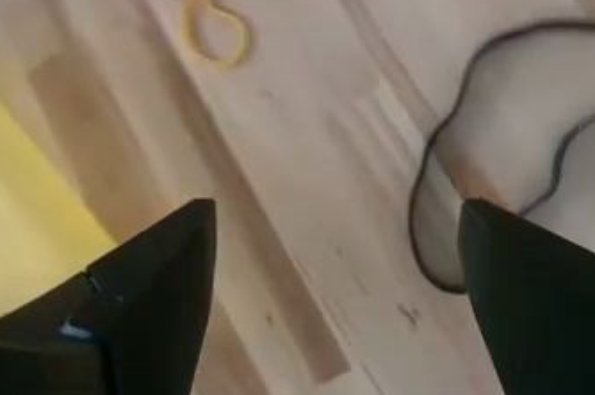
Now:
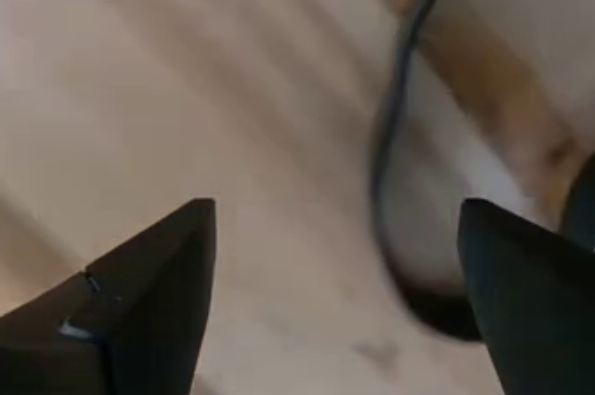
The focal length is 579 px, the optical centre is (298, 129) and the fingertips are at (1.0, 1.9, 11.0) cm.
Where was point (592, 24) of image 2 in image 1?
[508, 155]
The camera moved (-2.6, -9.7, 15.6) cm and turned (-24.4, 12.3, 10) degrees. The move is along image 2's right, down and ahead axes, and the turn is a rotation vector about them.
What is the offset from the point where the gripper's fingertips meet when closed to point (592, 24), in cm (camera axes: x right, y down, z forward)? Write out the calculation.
Match in image 1: (508, 155)
Lens distortion: small
Corrected for the turn = (508, 155) rotated by (24.4, -12.3, -10) degrees = (365, -126)
Shift in x = 365 - 592 = -227 px
Pixels from centre = 365 - 298 = 67 px
Depth = (focal length * move right - pixels from centre * move ahead) / shift = (579 * (-2.6) - 67 * 15.6) / (-227) = (-1505.4 - 1045.2) / (-227) = -2550.6 / (-227) = 11.2 cm
Right of the camera = (x - centre x) * depth / focal length = (592 - 298) * 11.2 / 579 = 5.7 cm
Down from the camera = (y - centre y) * depth / focal length = (24 - 129) * 11.2 / 579 = -2.0 cm
Offset = (right, down, depth) - fingertips = (5.7, -2.0, 11.2) - (1.0, 1.9, 11.0) = (4.7, -3.9, 0.2) cm
Between the fingers? no
